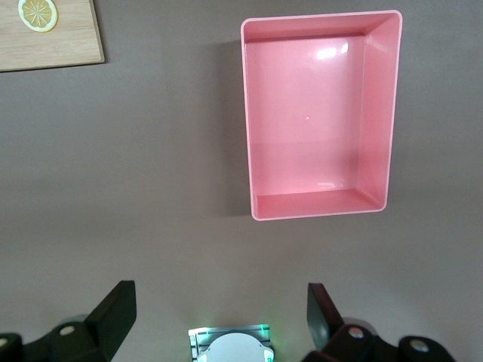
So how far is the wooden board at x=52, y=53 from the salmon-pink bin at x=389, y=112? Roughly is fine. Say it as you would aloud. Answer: fifty-eight centimetres
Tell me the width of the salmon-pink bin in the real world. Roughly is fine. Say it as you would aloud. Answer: twenty-five centimetres
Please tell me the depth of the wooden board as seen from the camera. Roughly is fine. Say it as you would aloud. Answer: fifty centimetres
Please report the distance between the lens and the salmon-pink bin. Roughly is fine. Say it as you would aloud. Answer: forty-eight centimetres
